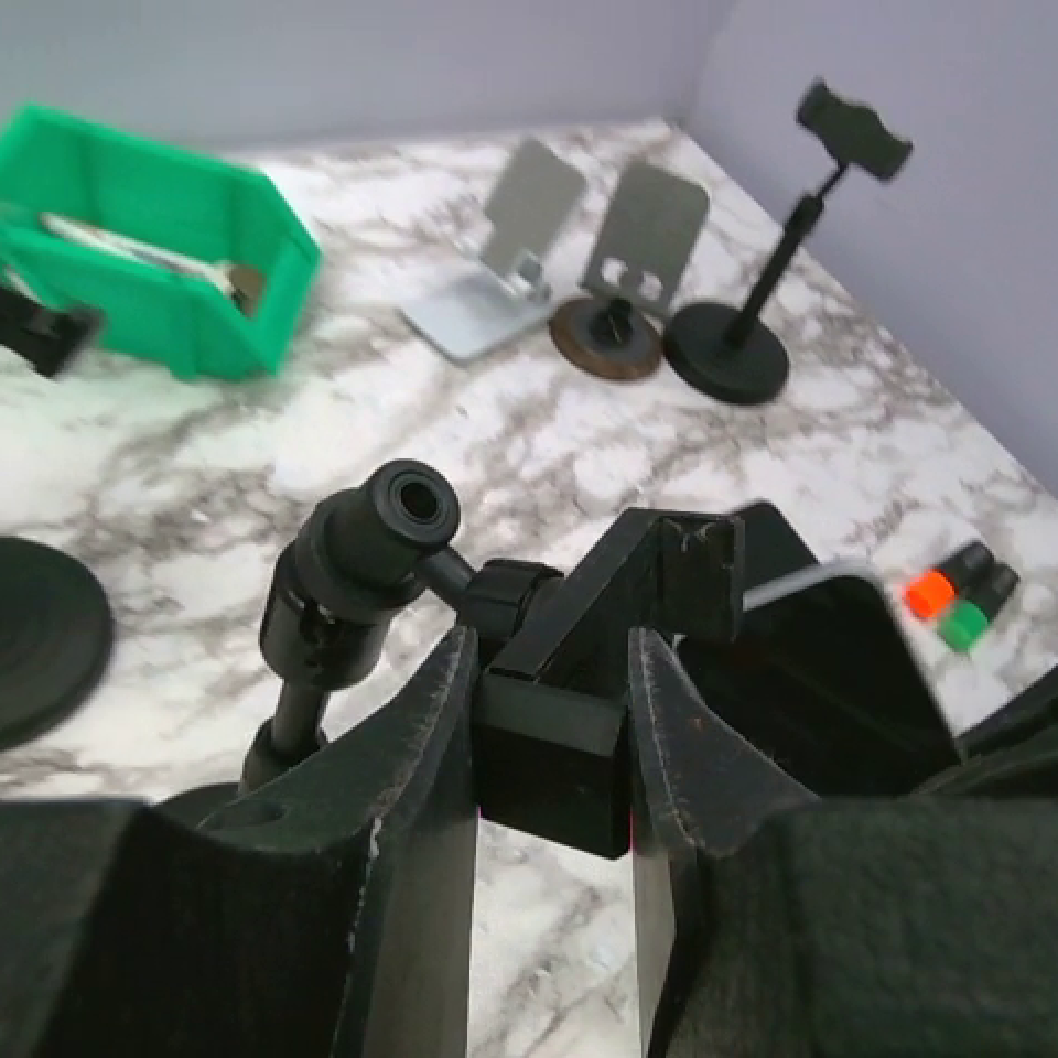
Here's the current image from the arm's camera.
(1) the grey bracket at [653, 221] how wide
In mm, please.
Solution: 66 mm.
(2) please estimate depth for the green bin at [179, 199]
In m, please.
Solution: 0.548 m.
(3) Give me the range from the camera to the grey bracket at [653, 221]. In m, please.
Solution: 0.610 m.
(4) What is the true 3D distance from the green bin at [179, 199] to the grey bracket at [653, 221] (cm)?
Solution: 31.3 cm.
